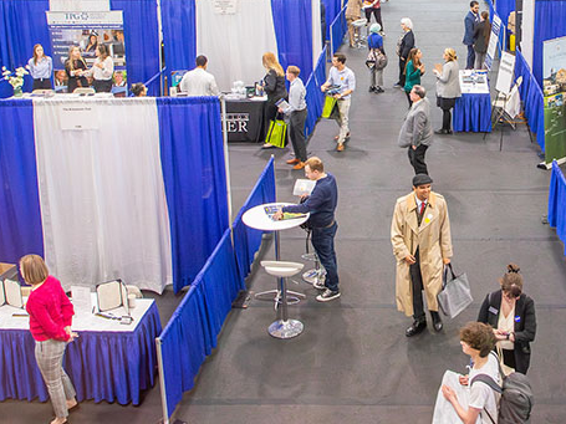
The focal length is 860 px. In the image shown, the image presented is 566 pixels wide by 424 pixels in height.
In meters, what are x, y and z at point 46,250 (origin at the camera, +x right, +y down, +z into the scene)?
(-2.32, 0.37, 9.09)

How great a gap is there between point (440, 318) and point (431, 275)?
0.75 m

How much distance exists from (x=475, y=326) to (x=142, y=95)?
27.2 ft

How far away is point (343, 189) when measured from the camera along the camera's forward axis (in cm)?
1149

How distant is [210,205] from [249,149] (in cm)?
481

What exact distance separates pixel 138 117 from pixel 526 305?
4.23m

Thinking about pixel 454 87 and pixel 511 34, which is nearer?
pixel 454 87

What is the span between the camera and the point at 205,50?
49.2 ft

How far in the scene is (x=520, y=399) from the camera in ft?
16.6

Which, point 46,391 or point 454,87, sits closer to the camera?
point 46,391

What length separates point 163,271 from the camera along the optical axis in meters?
9.06

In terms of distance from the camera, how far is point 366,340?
7.98m

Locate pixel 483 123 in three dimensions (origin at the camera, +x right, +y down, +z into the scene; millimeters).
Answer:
(3230, -1422, 13641)

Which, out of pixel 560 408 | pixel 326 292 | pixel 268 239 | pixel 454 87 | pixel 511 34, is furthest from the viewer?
pixel 511 34

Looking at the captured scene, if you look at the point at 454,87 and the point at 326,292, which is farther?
the point at 454,87

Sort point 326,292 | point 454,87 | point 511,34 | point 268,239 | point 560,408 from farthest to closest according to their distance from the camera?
point 511,34
point 454,87
point 268,239
point 326,292
point 560,408

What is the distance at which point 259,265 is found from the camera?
9628 millimetres

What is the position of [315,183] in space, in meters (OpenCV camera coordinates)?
(0.32, -0.28, 8.44)

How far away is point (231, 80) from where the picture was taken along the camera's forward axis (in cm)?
1516

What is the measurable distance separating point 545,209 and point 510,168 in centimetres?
156

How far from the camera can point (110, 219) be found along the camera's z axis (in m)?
8.88

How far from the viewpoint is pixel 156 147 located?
857 cm

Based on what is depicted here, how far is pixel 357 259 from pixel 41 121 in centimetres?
351
